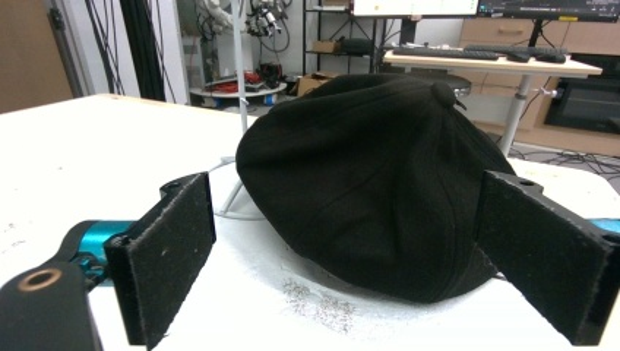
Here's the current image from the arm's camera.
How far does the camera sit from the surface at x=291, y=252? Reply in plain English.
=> The image puts the surface at x=291, y=252 at a depth of 244 mm.
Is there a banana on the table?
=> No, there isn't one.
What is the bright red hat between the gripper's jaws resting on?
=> The hat is black, not red, and it appears to be resting on a white tabletop.
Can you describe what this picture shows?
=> A black cap sits on a white table between two dark gripper jaws, with a desk holding monitors and a keyboard, shelves and cables in the background.
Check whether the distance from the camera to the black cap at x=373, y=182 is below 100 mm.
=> No.
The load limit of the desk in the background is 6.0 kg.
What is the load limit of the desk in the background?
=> The load limit of the desk in the background is 6.0 kg.
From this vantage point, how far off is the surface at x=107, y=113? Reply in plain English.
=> The image puts the surface at x=107, y=113 at a depth of 558 mm.
